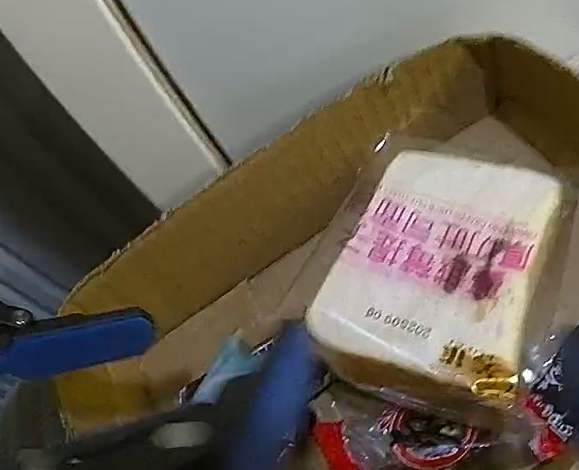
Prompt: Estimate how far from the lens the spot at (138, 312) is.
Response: ~17.4 centimetres

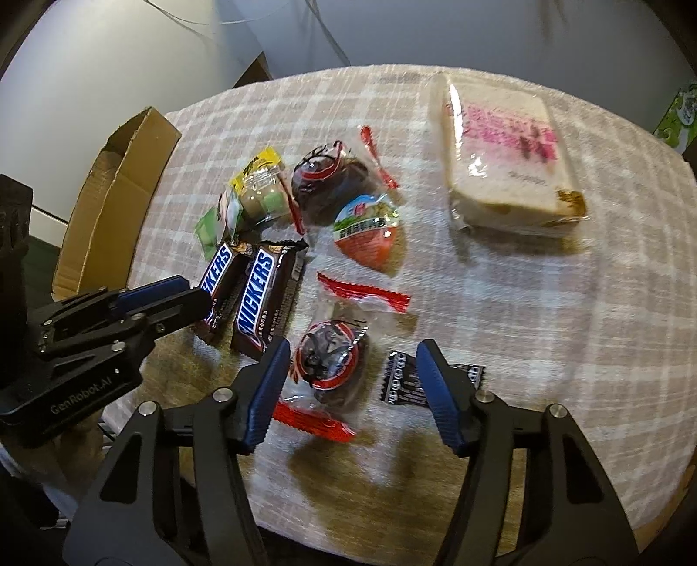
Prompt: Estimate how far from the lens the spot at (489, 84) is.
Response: ~12.9 centimetres

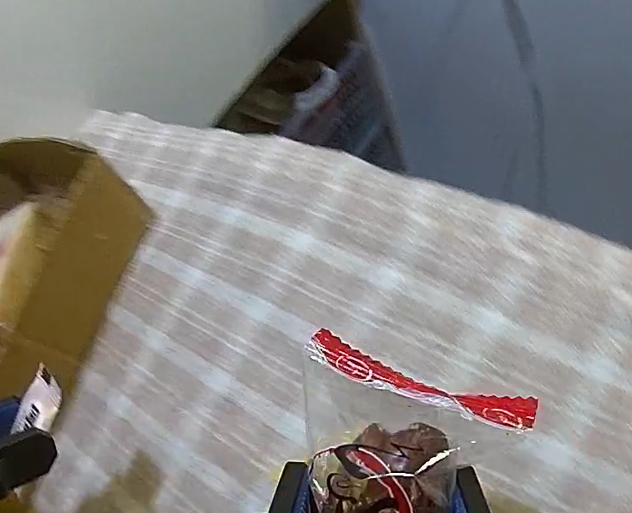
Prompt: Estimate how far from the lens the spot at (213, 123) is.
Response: ~54.4 centimetres

